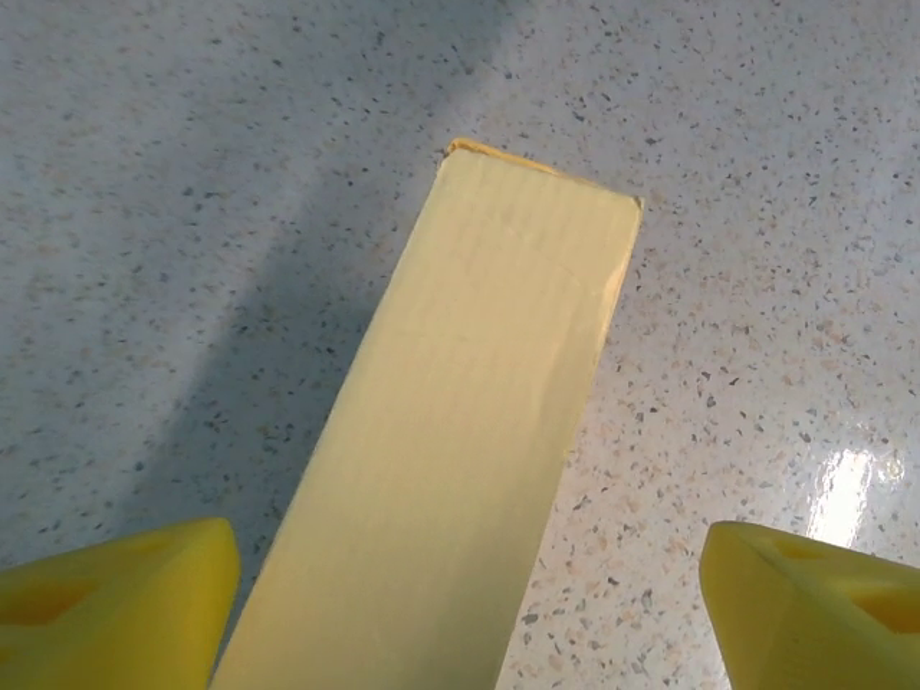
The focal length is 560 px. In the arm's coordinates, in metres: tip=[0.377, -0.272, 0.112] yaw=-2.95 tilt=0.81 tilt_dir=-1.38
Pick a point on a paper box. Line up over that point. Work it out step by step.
Paper box: pixel (460, 433)
Where the gripper would land: (467, 549)
Offset right in the image ≈ -0.001 m
Offset up in the image ≈ 0.019 m
Image right, in the arm's axes = (cos(yaw), sin(yaw)) = (cos(-2.95), sin(-2.95)) = (-0.982, -0.190)
Image up, in the arm's axes = (-sin(yaw), cos(yaw)) = (0.190, -0.982)
Move = offset right · image right + offset up · image up = -0.001 · (-0.982, -0.190) + 0.019 · (0.190, -0.982) = (0.005, -0.018) m
New position = tip + move = (0.377, -0.272) + (0.005, -0.018) = (0.382, -0.290) m
Distance to move = √(0.005² + (-0.018)²) = 0.019 m
Lined up before moving (within 0.02 m)? 0.019 < 0.02, so yes
